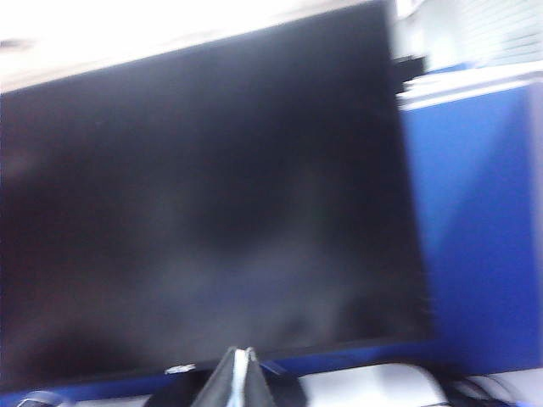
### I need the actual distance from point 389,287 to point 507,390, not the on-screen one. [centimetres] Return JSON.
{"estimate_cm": 32.9}

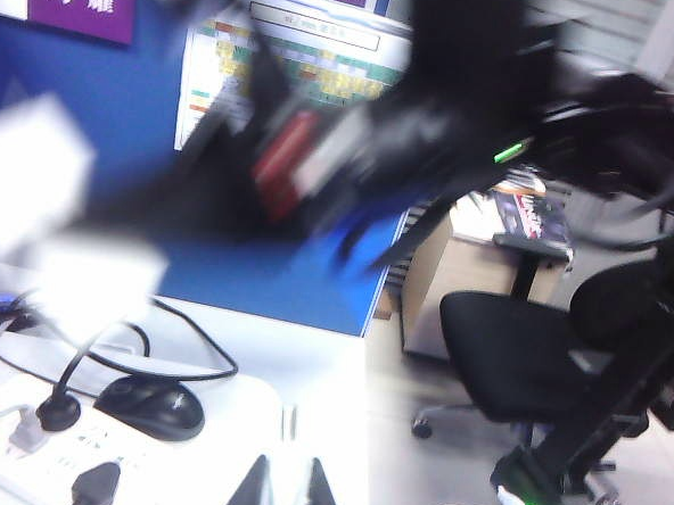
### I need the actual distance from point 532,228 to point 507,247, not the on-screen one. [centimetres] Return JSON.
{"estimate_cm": 12.1}

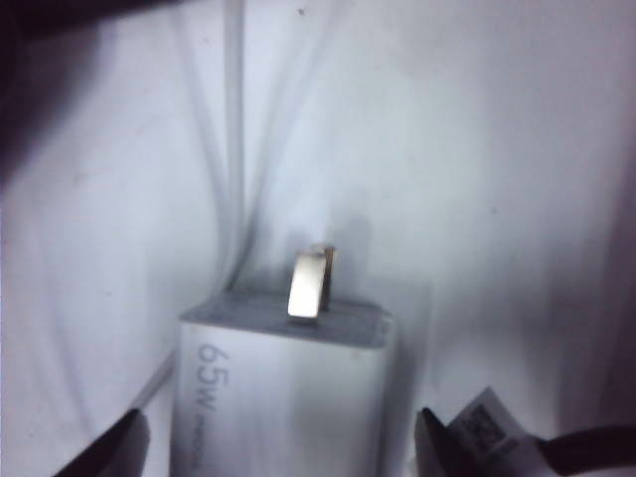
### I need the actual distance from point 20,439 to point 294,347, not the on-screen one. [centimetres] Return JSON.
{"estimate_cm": 11.3}

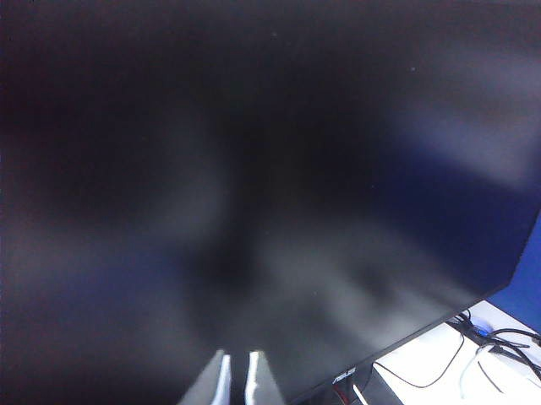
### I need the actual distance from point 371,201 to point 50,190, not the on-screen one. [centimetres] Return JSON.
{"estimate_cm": 20.0}

